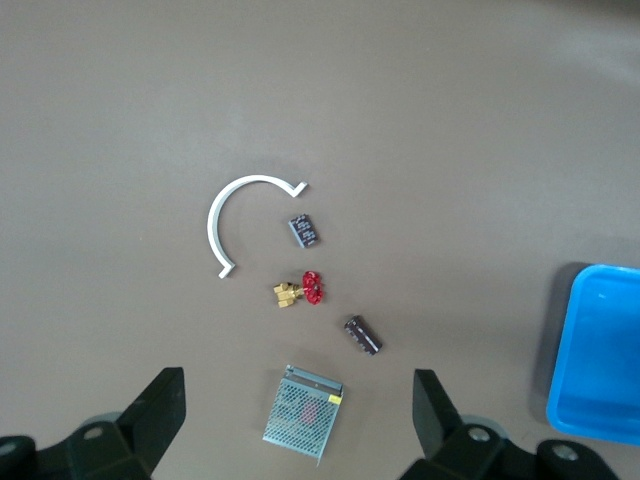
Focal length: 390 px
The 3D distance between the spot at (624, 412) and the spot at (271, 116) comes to 722 millimeters.
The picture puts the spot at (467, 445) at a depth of 100 millimeters.
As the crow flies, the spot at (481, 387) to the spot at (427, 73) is 501 millimeters.
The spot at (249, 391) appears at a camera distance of 653 millimeters.
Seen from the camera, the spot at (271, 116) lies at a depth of 607 millimeters.
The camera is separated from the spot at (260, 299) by 637 millimeters.
